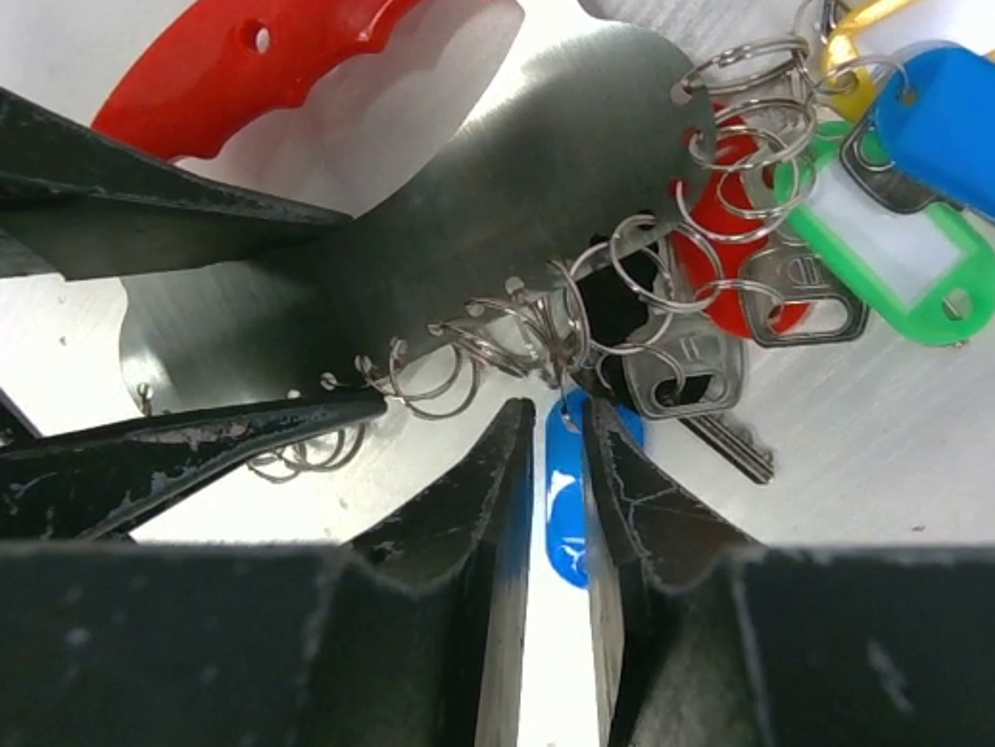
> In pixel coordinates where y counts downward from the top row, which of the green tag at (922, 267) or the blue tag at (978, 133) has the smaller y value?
the blue tag
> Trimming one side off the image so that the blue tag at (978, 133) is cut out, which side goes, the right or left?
right
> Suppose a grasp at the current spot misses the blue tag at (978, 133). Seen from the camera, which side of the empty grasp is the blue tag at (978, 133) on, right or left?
right
